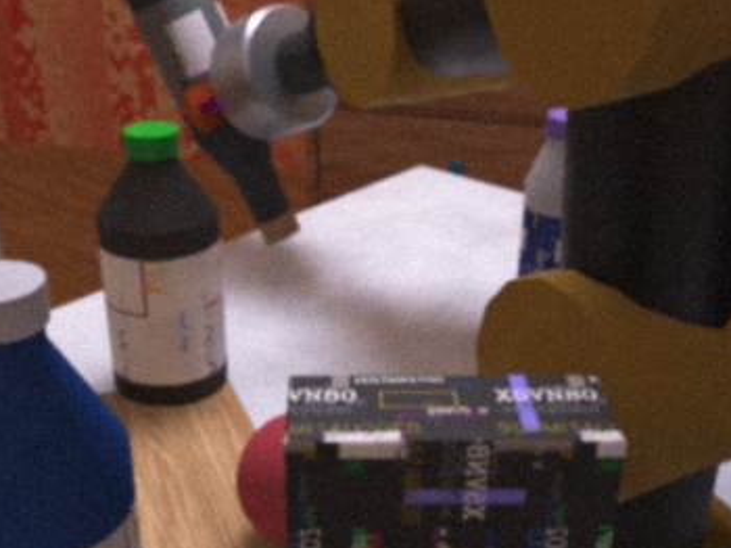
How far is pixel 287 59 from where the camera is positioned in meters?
0.709

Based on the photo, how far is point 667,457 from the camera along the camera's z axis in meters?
0.391

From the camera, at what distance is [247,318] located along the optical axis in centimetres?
73.7

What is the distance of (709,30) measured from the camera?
34.3 centimetres

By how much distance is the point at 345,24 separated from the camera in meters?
0.624

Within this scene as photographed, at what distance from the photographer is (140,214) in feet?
1.914

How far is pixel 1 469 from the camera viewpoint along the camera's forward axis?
1.012 feet

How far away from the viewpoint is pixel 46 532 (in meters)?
0.314

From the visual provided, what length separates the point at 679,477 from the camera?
41.9cm
